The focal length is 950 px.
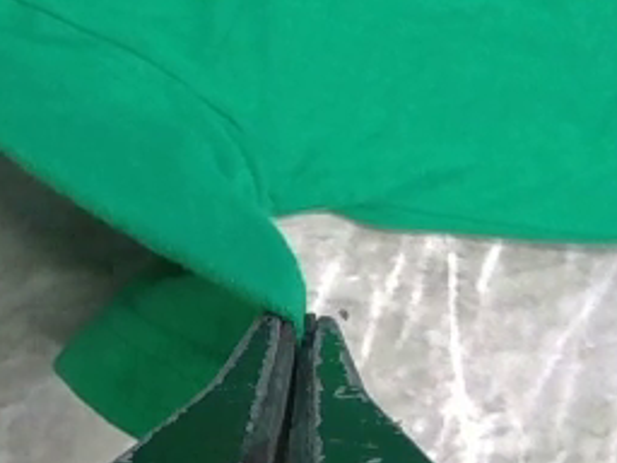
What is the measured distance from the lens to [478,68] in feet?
1.261

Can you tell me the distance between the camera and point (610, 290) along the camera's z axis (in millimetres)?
454

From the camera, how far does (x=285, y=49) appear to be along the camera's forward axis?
0.321 m

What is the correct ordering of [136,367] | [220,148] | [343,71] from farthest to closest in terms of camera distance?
[343,71] > [220,148] > [136,367]

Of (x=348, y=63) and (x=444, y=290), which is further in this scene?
(x=444, y=290)

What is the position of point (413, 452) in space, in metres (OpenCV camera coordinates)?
(0.010, 0.021, 0.091)

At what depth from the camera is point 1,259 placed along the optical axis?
26.5 centimetres

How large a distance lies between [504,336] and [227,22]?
0.186m

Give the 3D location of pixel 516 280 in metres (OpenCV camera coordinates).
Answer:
(0.091, 0.021, 0.407)

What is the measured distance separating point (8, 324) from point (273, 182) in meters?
0.098

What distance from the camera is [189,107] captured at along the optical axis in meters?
0.292

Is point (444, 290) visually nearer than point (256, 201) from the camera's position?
No

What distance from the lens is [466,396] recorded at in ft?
1.277

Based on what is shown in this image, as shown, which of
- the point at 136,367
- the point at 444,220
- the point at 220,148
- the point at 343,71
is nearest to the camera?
the point at 136,367

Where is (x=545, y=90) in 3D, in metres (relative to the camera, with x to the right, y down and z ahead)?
(0.105, -0.062, 0.413)

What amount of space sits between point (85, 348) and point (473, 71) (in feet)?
0.655

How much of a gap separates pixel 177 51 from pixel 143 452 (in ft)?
0.715

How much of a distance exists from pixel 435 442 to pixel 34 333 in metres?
0.176

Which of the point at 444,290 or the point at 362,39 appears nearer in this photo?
the point at 362,39

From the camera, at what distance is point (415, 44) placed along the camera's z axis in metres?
0.360

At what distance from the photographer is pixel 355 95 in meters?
0.342

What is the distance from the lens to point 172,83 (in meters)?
0.291

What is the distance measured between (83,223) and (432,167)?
14.6 cm
